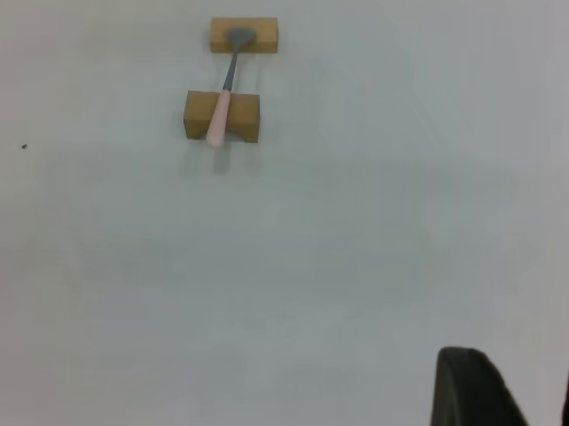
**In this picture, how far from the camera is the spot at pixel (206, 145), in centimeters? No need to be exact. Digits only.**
57

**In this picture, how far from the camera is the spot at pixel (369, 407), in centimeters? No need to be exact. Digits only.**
47

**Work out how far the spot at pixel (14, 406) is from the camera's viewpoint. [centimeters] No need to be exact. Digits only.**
45

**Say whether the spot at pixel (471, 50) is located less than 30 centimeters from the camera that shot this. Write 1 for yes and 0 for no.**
0

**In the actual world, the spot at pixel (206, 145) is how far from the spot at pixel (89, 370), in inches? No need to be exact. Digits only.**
8

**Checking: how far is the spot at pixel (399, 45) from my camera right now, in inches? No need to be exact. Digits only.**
25

